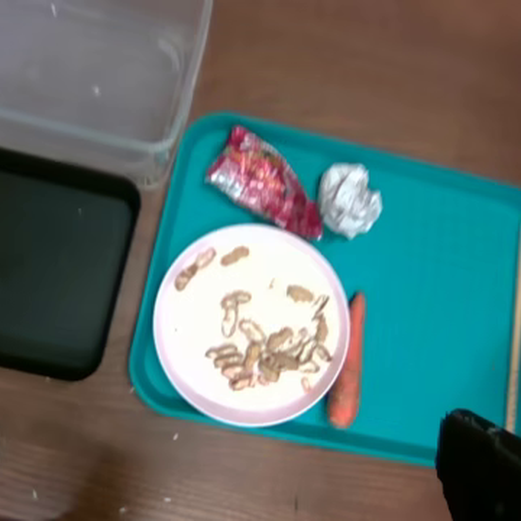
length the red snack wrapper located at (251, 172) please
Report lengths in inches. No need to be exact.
~5 in

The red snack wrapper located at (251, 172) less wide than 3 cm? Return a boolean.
false

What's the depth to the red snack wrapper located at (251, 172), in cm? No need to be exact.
~47 cm

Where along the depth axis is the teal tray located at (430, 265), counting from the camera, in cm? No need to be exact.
~50 cm

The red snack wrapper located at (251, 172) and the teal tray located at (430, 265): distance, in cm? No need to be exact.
~21 cm

